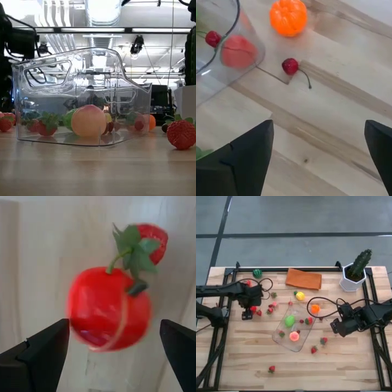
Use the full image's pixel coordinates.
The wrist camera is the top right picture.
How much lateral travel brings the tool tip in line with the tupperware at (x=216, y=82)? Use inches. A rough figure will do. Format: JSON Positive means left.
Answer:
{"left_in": 6}
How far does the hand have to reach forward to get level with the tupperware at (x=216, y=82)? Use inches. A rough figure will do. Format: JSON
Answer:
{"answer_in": 6}
